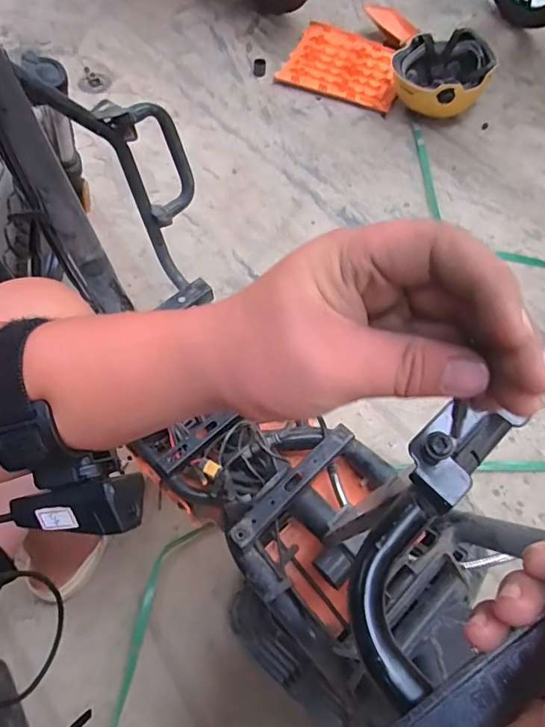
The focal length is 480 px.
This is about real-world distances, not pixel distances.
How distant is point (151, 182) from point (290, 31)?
2.488 ft

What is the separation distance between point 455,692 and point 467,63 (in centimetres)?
151.0

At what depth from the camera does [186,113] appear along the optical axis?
1.275 m

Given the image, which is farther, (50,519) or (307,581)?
(307,581)

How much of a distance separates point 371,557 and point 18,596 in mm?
732

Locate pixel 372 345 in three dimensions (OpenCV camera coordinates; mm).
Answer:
(38, -7, 185)

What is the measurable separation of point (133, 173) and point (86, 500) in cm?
49.4

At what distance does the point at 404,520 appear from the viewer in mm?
230

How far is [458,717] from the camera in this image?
0.601 feet

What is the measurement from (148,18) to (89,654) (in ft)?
5.465

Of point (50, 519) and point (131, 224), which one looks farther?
point (131, 224)

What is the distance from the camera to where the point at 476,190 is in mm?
1250

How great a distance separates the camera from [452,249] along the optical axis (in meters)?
0.160

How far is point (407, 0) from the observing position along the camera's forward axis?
159.3cm

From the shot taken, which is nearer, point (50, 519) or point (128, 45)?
point (50, 519)

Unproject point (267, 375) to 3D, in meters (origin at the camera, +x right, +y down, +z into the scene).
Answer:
(-0.002, 0.005, 0.192)

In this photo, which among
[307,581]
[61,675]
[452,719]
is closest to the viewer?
[452,719]

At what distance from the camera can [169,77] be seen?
56.69 inches

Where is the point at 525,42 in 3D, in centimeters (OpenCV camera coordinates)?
(79.0, -100.2, 151.1)

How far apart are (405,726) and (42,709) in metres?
0.716

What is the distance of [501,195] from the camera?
1221 mm

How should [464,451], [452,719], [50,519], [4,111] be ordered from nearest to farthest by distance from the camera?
[452,719] → [464,451] → [50,519] → [4,111]

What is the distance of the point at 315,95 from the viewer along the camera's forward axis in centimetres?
133.5
